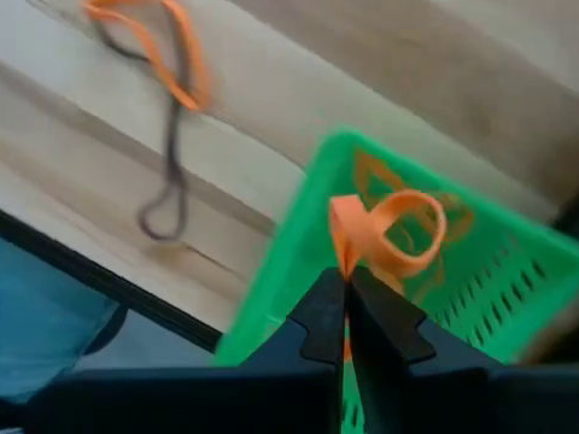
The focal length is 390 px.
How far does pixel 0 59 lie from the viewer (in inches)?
8.59

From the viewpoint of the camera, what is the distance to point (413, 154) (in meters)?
0.189

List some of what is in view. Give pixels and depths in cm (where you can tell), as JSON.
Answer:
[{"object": "orange band", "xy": [393, 236]}, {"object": "green basket", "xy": [486, 283], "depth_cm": 18.7}]

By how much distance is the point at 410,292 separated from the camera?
0.218m

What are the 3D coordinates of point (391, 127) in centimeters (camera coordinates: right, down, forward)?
(4.9, -4.3, 18.7)

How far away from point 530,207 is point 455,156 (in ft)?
0.152

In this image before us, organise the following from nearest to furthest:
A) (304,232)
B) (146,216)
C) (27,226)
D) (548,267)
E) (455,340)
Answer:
(455,340), (548,267), (304,232), (146,216), (27,226)

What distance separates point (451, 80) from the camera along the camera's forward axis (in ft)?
0.565

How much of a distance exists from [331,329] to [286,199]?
5.89 inches

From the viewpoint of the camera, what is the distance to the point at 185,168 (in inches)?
8.69

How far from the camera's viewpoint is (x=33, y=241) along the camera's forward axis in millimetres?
267

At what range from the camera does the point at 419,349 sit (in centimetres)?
6.1

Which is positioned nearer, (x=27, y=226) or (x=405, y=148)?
(x=405, y=148)

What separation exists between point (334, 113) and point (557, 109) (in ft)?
0.330

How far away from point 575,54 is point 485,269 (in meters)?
0.104

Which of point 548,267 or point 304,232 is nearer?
point 548,267

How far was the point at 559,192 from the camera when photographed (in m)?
0.180

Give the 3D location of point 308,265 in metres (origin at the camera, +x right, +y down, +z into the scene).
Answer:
(0.011, 0.028, 0.226)
